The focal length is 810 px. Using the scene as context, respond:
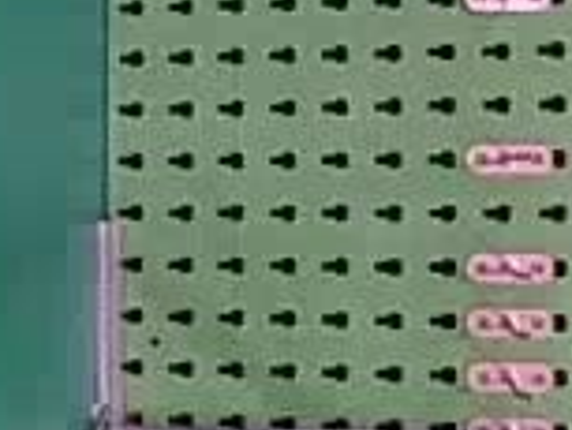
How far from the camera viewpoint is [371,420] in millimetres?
760

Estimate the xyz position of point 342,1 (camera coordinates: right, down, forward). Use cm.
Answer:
(5.5, -20.8, 77.7)

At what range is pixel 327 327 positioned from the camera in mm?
762

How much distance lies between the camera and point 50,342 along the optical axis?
0.692 meters

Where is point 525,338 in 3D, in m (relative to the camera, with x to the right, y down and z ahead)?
(0.219, 0.112, 0.735)

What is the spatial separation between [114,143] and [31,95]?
150 mm

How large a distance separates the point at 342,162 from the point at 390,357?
190mm

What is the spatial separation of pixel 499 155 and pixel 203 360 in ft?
1.114

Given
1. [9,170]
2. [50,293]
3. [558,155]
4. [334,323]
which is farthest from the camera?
[334,323]

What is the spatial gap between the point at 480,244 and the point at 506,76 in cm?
15.7

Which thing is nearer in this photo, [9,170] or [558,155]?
[9,170]

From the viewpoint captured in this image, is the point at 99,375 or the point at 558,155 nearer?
the point at 558,155

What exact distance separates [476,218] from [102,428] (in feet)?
1.314

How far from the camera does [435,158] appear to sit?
75.6cm

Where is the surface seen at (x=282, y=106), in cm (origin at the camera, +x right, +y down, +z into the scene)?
(-0.3, -10.6, 78.4)

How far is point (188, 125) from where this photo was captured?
2.548ft

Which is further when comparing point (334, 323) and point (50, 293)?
point (334, 323)

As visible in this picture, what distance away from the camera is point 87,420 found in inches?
30.23

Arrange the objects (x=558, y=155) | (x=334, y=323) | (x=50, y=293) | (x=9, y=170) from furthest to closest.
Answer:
1. (x=334, y=323)
2. (x=558, y=155)
3. (x=50, y=293)
4. (x=9, y=170)

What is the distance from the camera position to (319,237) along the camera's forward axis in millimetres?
761

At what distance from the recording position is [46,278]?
68.3cm

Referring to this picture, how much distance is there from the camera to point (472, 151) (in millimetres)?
736

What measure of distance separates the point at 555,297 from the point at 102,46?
484 mm
